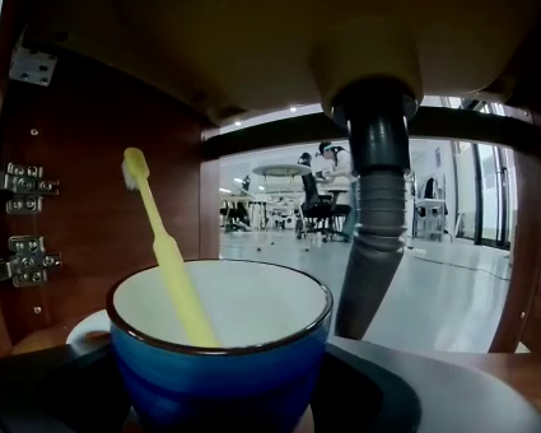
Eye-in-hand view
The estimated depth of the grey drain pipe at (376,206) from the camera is 115 mm.
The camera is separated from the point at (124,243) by 200 mm.
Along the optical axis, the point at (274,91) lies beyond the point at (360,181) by 51 mm.
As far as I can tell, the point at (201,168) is 352 mm from the camera.
